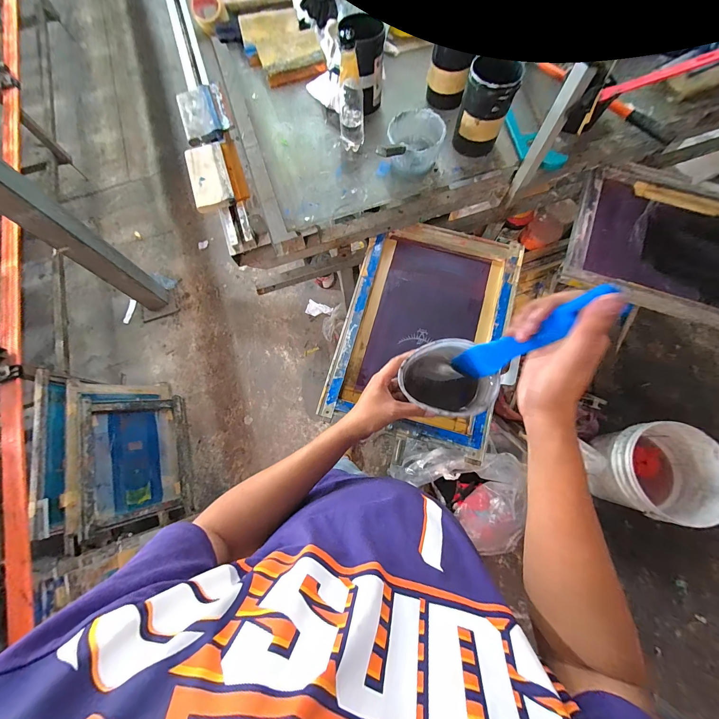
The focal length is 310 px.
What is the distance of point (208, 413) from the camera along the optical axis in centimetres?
139.6

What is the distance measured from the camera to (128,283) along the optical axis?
135.0 centimetres

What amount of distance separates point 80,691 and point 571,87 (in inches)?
36.18

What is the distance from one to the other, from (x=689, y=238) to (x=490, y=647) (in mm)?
1115

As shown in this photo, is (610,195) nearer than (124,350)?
Yes

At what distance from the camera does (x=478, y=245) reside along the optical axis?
2.564 feet

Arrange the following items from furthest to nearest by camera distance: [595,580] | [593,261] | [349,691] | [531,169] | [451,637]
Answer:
[593,261]
[531,169]
[595,580]
[451,637]
[349,691]

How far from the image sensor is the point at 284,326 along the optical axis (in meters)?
1.522

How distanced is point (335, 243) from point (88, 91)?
210.8 centimetres

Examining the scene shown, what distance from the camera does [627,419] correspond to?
1.356 metres

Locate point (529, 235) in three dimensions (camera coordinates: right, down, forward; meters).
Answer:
(0.627, -0.458, 1.130)

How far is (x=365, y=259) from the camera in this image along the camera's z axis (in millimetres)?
780

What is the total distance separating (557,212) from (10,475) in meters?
1.879

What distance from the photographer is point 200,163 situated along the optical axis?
0.695 meters

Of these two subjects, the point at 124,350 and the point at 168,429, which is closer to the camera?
the point at 168,429

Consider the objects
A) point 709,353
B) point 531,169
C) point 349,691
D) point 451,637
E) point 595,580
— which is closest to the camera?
point 349,691

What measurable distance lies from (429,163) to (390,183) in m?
0.098

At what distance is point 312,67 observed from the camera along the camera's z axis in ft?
2.655

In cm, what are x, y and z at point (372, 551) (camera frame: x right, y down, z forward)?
(1.2, 18.3, 29.1)

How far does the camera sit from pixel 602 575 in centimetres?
26.7

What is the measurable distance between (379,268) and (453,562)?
66.6 centimetres

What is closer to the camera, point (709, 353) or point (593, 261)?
point (593, 261)

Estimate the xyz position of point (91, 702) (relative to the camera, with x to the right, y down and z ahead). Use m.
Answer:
(-0.130, 0.166, 0.148)
